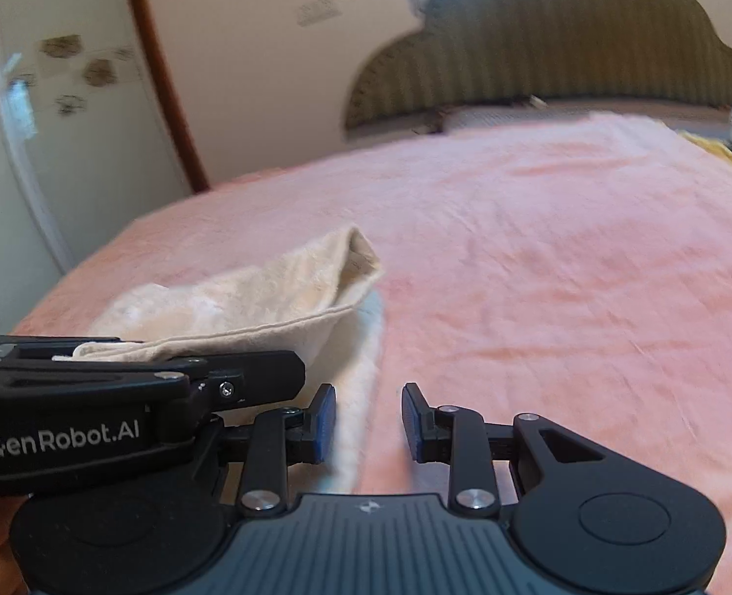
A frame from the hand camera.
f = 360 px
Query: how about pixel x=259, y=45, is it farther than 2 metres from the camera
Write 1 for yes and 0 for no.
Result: 0
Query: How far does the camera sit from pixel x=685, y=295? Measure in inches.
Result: Roughly 6.6 inches.
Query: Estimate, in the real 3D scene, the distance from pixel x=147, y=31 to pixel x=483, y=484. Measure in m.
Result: approx 1.954 metres
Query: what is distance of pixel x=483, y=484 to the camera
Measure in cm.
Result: Around 6.0 centimetres.
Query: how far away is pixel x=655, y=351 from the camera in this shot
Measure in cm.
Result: Maybe 14.7 centimetres.
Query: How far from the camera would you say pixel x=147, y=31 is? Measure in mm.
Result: Around 1125 millimetres.
